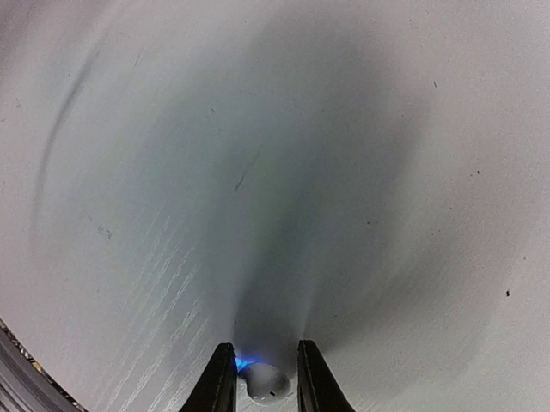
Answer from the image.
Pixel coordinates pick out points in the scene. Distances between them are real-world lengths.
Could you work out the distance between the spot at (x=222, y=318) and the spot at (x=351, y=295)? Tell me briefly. Roughly 4.6cm.
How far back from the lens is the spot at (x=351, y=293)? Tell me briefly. Looks like 9.3cm.
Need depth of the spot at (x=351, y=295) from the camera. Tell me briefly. Close to 9.3cm.
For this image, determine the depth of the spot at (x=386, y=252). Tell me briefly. It's roughly 9.0cm from the lens.
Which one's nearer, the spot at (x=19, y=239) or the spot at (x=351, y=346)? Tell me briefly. Looks like the spot at (x=351, y=346).
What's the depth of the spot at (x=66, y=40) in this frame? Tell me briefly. It's 10.3cm away.
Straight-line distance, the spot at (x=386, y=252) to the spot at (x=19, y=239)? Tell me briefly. roughly 16.9cm
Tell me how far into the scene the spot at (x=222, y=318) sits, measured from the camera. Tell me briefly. The depth is 10.0cm.
